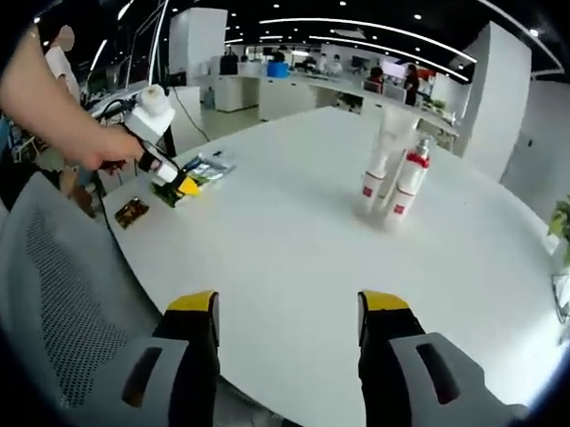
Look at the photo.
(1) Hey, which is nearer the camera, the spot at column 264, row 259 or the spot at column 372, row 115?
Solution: spot at column 264, row 259
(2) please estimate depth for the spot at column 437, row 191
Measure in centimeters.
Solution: 43.3
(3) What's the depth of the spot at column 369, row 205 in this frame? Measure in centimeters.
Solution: 30.0
